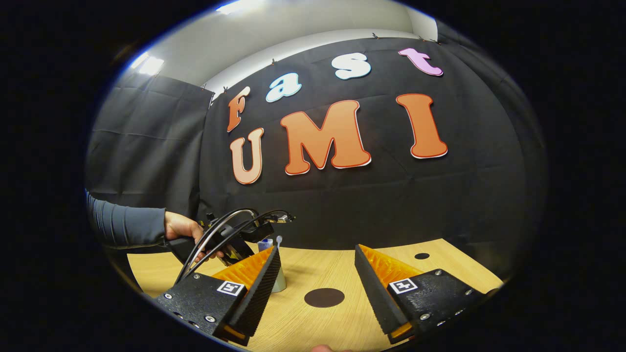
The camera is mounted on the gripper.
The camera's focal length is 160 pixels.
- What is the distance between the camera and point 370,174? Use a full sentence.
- Measured from the camera, point 370,174 is 521 millimeters away.
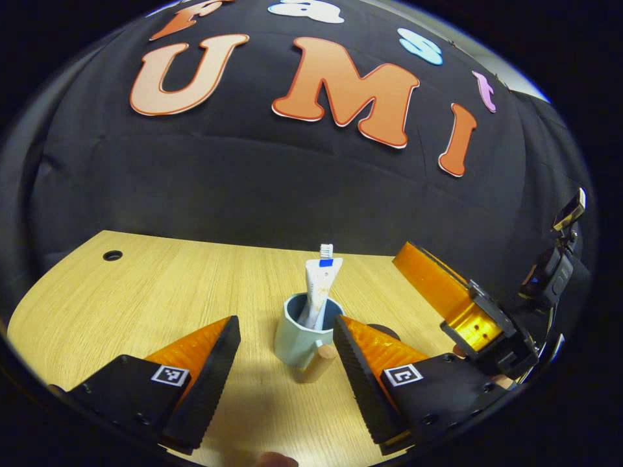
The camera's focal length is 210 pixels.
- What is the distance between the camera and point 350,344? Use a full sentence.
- Measured from the camera, point 350,344 is 106 millimeters away.
